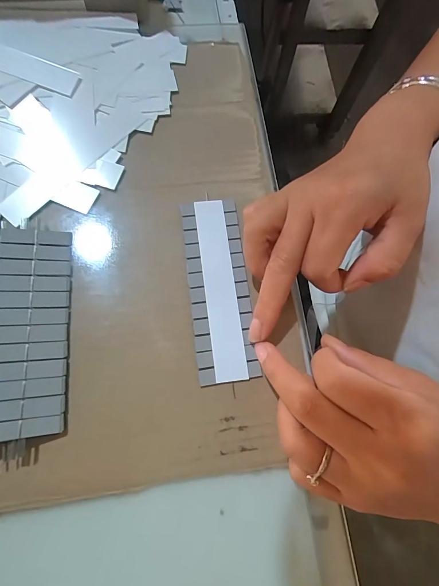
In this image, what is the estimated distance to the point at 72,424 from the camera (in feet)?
0.62

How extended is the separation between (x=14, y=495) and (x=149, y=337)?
0.11 m

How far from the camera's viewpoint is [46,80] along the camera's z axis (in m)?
0.24

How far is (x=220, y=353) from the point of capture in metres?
0.20

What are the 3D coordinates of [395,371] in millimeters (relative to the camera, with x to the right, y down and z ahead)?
(101, 45, 185)

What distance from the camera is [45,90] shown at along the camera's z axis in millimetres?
240

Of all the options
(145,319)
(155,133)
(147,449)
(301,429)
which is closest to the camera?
(301,429)

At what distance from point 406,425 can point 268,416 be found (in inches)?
3.06

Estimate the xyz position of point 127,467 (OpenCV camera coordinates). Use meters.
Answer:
(-0.053, 0.100, 0.185)

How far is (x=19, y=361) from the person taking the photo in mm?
187

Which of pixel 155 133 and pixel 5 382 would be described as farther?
pixel 155 133

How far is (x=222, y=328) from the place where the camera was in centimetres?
20.9

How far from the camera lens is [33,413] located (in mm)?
182

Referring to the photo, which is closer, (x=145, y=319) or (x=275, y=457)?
(x=275, y=457)

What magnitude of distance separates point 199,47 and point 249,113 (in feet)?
0.27

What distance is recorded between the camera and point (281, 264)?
0.613 ft

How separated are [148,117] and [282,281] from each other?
0.565ft

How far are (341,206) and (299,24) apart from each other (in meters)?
0.86

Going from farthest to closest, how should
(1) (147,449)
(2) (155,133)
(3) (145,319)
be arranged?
(2) (155,133) > (3) (145,319) > (1) (147,449)

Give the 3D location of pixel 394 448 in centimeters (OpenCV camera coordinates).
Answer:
(7.9, 7.0, 14.4)

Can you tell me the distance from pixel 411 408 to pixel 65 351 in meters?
0.19

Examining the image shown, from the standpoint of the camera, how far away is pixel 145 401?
19.8cm
